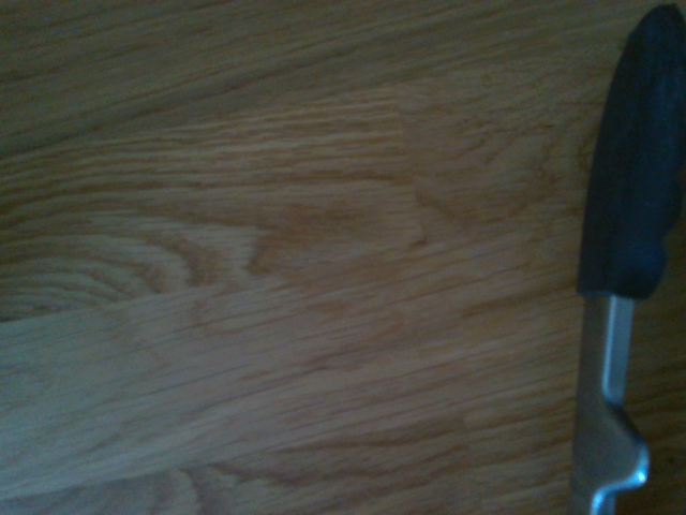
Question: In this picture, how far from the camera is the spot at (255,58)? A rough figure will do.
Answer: ~21 centimeters

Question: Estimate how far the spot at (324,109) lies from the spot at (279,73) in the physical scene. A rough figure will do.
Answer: ~2 centimeters

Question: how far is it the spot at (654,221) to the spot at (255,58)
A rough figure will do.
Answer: ~13 centimeters

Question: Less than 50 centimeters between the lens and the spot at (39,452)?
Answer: yes

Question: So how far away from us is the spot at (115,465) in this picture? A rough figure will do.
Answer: ~20 centimeters

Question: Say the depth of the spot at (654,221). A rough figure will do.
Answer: ~17 centimeters

